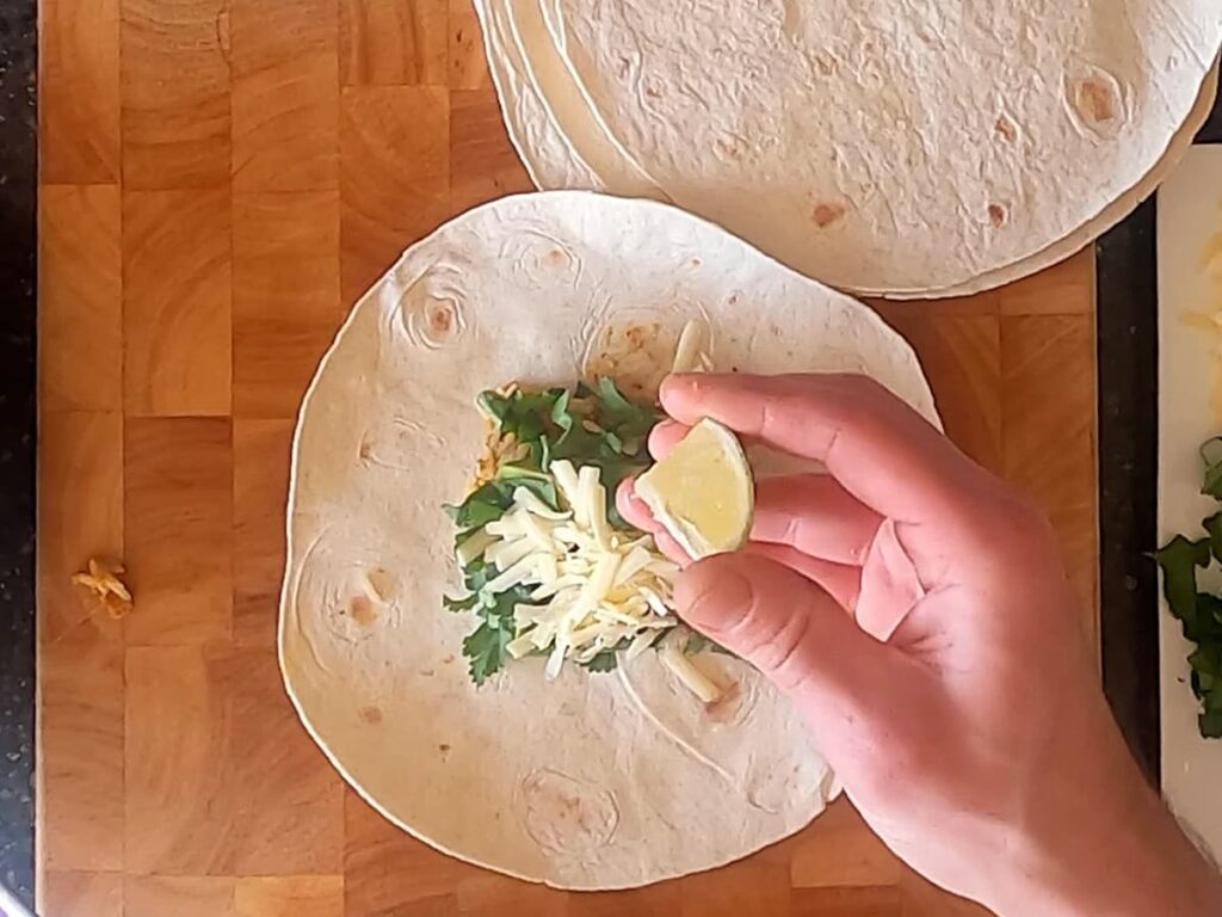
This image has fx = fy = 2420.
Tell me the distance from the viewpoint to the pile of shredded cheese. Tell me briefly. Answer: The range from the camera to the pile of shredded cheese is 33.6 inches.
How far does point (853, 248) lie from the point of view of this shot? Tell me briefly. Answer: Point (853, 248) appears at a camera distance of 35.3 inches.
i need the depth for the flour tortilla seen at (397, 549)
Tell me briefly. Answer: The range from the camera to the flour tortilla seen at (397, 549) is 34.7 inches.
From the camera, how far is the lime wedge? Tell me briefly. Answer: The lime wedge is at a depth of 31.2 inches.
